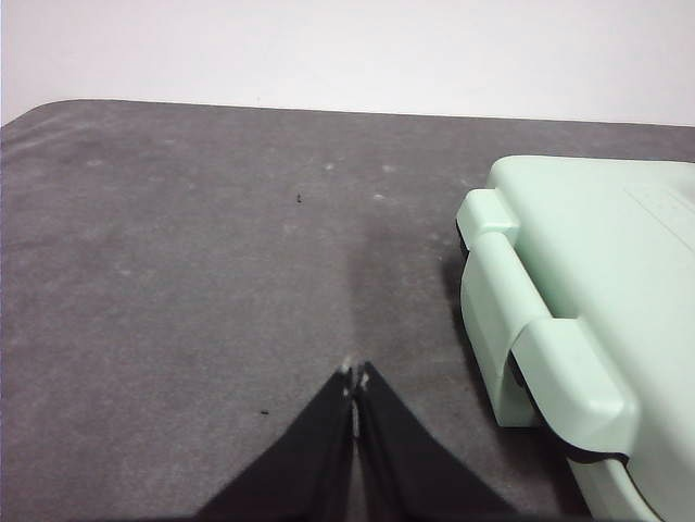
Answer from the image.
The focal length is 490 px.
So how far away from us is the point at (498, 245) in this picture? -> 265 millimeters
How far away does the point at (32, 350) sit from the point where this was shot? -> 278 millimeters
closer to camera: the point at (315, 486) or the point at (677, 338)? -> the point at (315, 486)
